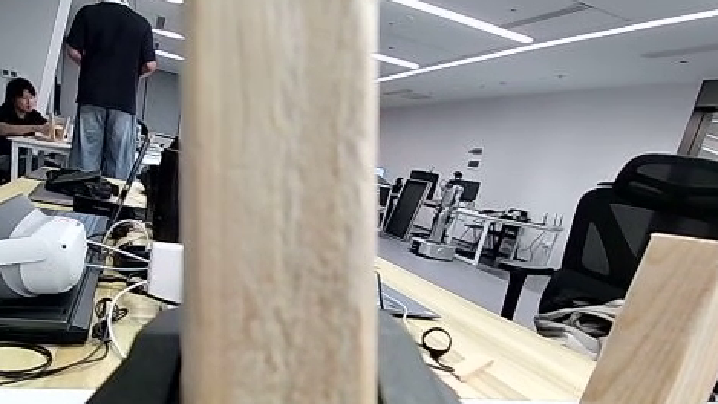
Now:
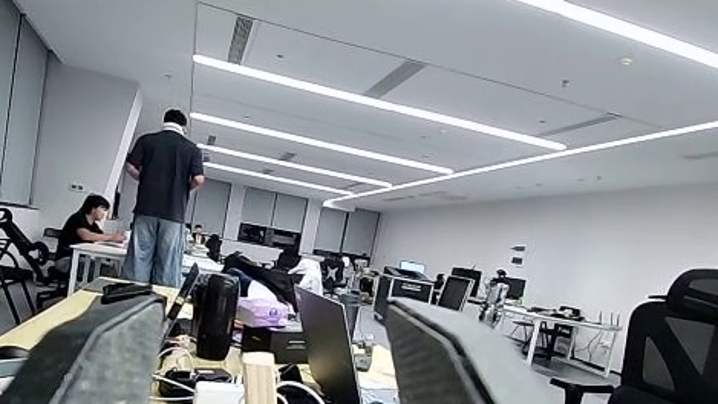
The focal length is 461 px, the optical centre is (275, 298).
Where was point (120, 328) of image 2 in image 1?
moved
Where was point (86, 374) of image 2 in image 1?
moved
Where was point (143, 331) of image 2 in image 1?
moved
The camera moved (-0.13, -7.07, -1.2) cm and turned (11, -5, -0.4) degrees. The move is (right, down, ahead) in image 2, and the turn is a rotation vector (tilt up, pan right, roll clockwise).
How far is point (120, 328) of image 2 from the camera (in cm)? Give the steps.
Same point in image 1: it moved, so can't triangulate
Depth ≈ 7.8 cm
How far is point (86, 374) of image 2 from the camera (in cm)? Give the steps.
Same point in image 1: it moved, so can't triangulate
Depth ≈ 6.6 cm
